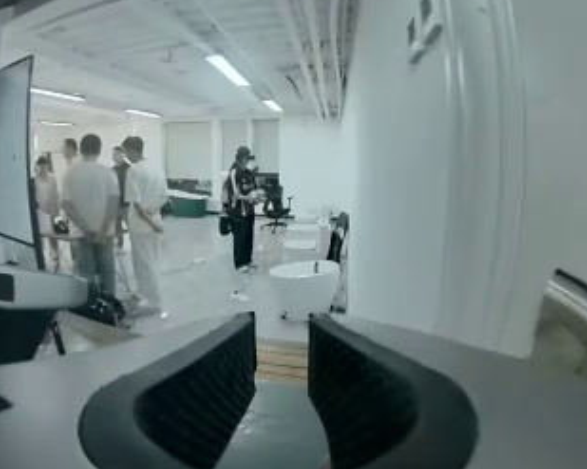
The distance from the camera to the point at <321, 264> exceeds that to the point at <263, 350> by 0.76 metres.
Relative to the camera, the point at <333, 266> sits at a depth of 2.74 metres.
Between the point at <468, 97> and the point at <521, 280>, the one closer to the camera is the point at <521, 280>.
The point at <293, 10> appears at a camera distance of 1.50 metres.
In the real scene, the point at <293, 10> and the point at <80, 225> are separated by 2.42 metres, point to point.
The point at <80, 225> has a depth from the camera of 2.13 metres.
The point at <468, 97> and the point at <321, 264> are 2.53 metres apart.
